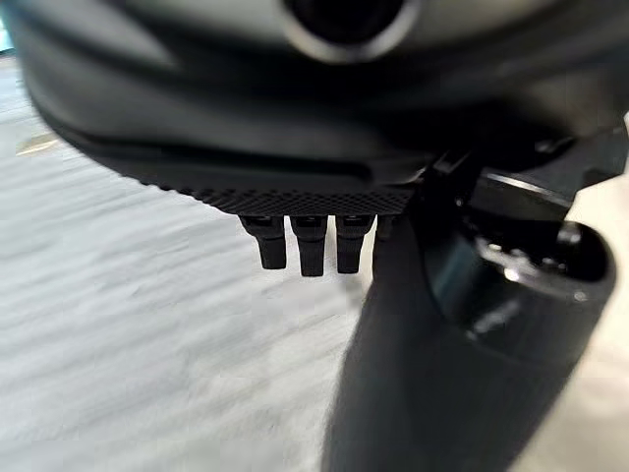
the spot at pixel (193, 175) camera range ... 6.2 cm
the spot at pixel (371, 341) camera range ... 7.9 cm
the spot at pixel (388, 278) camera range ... 7.5 cm
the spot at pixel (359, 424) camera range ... 8.4 cm
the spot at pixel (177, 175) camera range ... 6.2 cm
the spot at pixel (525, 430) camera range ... 6.5 cm
